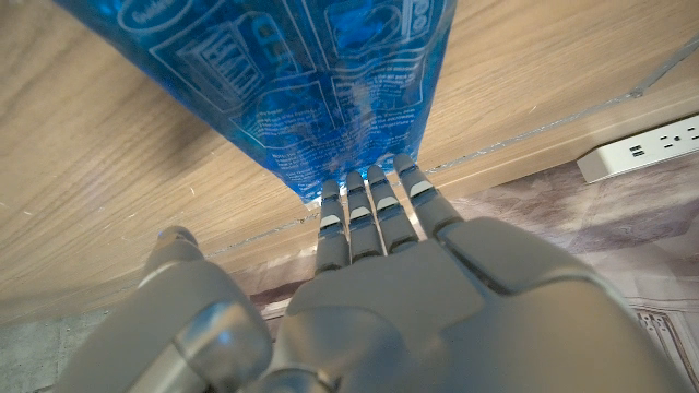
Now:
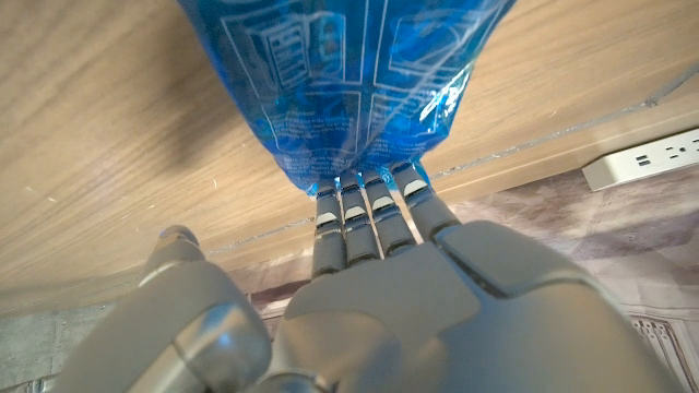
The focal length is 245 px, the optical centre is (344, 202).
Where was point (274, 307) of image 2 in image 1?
[273, 308]
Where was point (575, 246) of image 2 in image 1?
[570, 239]
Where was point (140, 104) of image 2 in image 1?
[95, 118]
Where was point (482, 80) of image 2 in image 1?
[449, 79]
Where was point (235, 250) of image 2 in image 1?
[229, 253]
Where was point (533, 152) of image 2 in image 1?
[521, 147]
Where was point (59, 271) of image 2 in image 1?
[53, 280]
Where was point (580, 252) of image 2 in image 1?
[576, 246]
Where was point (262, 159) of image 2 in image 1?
[238, 165]
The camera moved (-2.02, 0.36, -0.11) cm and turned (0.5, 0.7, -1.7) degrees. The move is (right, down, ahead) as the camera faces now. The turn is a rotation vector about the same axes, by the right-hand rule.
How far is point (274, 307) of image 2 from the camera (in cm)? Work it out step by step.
Same point in image 1: (273, 308)
Lens distortion: small, but non-square pixels can throw off triangulation
Depth ~ 63.3 cm
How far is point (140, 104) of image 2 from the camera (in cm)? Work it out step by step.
Same point in image 1: (95, 118)
Lens distortion: small, but non-square pixels can throw off triangulation
Depth ~ 10.8 cm
